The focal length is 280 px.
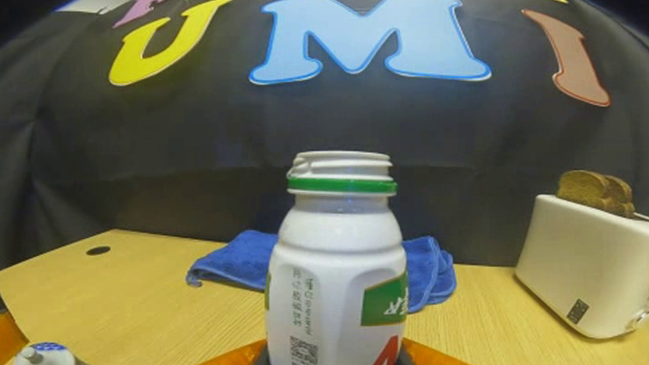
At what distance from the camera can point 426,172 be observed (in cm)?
37.7

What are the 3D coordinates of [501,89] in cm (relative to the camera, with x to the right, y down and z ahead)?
(25.4, -18.6, 31.2)

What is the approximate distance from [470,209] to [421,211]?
78mm

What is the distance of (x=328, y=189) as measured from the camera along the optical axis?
9.2cm

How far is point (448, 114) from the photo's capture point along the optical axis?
1.143 feet

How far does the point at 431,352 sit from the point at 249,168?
0.408 metres

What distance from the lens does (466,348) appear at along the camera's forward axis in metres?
0.177

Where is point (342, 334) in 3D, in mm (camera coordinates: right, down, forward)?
(6, 60, 82)

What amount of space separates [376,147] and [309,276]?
1.066 feet

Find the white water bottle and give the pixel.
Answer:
(337, 295)

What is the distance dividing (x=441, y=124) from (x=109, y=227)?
805 millimetres

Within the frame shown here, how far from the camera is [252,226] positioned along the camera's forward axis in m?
0.476

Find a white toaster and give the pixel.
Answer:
(599, 268)

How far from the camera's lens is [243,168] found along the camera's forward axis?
0.449 meters

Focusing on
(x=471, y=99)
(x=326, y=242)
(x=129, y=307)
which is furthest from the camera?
(x=471, y=99)

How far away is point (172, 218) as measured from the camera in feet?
1.706

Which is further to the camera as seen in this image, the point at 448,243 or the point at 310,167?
the point at 448,243

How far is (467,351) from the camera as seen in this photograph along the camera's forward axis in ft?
0.562
